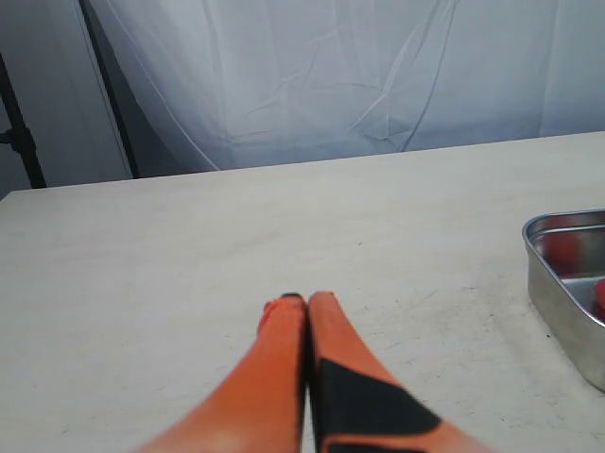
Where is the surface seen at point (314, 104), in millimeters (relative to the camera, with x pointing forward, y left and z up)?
(713, -20, 155)

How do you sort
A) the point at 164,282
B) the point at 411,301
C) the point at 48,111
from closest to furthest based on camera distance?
the point at 411,301 < the point at 164,282 < the point at 48,111

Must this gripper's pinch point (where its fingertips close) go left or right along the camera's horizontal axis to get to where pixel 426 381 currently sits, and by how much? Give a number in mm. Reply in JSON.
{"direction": "right", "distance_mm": 87}

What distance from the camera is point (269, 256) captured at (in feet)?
1.593

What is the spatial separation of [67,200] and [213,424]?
2.172ft

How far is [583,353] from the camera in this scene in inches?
12.25

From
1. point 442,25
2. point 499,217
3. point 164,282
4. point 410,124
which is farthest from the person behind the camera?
point 410,124

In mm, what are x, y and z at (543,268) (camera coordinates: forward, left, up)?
(346, -178, -46)

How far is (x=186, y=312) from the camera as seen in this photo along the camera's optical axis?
420 mm

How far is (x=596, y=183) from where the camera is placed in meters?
0.561

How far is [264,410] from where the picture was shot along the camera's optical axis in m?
0.068

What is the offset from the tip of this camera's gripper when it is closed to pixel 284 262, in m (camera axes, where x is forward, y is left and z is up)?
(0.354, 0.019, -0.027)

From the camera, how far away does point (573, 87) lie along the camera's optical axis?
718 millimetres

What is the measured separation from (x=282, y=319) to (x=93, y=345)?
35.3 centimetres

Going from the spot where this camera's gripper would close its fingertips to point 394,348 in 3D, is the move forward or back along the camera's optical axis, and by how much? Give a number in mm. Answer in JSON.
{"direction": "forward", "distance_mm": 241}

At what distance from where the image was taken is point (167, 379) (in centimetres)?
35.5

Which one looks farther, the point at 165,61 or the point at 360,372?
the point at 165,61

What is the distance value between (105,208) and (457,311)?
1.501ft

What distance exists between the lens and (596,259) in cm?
40.1

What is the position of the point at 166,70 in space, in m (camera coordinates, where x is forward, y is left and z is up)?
(0.704, 0.202, 0.204)

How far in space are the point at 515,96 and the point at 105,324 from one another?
65.0cm

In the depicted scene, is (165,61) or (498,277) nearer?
(498,277)

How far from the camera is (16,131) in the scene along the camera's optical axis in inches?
27.94

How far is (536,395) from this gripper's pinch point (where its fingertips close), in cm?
26.7

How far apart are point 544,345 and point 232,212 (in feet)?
1.190

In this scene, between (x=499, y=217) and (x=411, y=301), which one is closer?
(x=411, y=301)

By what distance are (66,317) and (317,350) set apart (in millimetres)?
410
